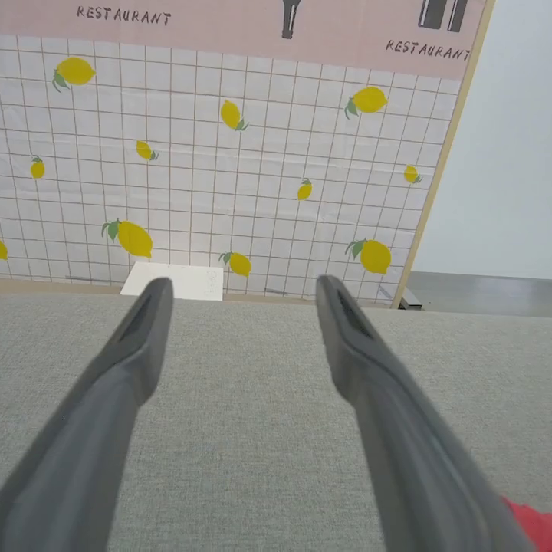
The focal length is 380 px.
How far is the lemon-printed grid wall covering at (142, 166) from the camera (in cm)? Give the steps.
Real size ≈ 46.8 cm
Edges: (136, 259), (150, 47)
Apparent size = √((150 - 136)² + (259 - 47)²) = 212 px
Distance from the camera = focal length × real size / apparent size = 380 × 46.8 / 212 = 83.9 cm
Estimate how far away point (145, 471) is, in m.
0.232
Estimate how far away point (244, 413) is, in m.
0.276
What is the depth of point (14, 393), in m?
0.287
